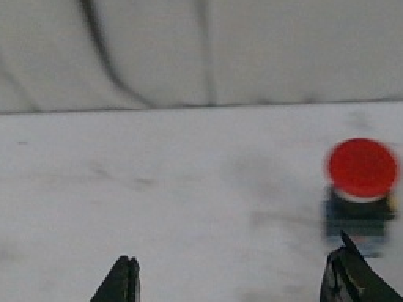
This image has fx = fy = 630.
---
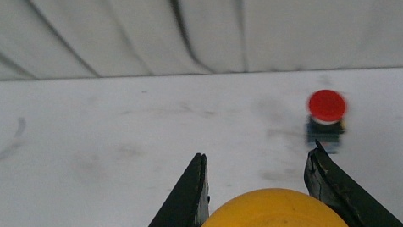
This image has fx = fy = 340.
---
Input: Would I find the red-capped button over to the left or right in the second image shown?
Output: right
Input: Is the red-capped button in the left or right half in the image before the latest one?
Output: right
